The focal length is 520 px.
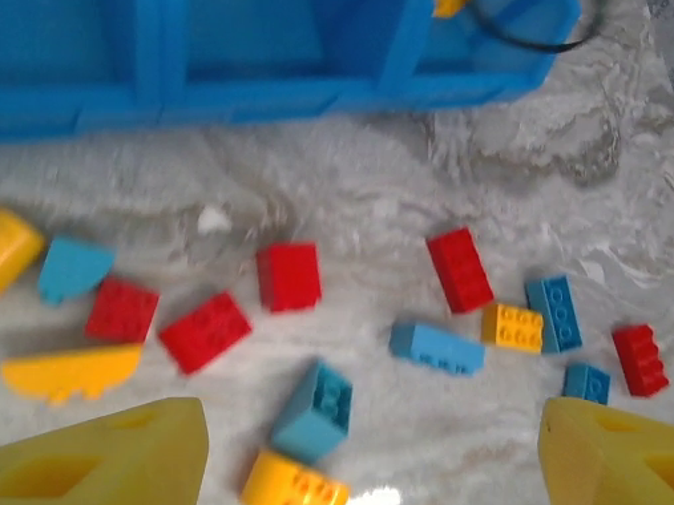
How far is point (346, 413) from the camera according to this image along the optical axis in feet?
1.101

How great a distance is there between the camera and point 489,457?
1.330 feet

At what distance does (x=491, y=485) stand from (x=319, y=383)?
17.0 cm

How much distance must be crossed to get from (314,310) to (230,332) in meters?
0.066

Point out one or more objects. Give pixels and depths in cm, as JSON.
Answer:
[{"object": "bin", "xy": [267, 97], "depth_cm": 31.6}, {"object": "yellow brick", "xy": [295, 491], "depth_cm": 30.1}, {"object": "blue brick", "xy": [321, 409], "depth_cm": 32.4}]

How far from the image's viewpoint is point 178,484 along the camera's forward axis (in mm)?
85

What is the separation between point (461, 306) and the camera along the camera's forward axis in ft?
1.315

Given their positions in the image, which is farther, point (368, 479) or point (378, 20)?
point (368, 479)

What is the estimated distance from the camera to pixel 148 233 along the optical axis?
1.079ft

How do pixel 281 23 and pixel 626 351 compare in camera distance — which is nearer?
pixel 281 23

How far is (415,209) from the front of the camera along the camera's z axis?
41.6 centimetres

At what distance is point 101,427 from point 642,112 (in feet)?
2.148

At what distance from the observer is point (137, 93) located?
276mm

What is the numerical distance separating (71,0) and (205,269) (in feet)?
0.620

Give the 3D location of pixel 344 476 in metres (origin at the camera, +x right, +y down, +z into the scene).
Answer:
(0.006, 0.150, 0.355)

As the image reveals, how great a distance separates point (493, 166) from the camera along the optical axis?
46.0cm

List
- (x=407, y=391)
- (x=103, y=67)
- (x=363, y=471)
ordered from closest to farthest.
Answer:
1. (x=103, y=67)
2. (x=363, y=471)
3. (x=407, y=391)

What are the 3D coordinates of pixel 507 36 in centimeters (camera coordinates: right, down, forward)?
(14.4, -18.3, 42.6)
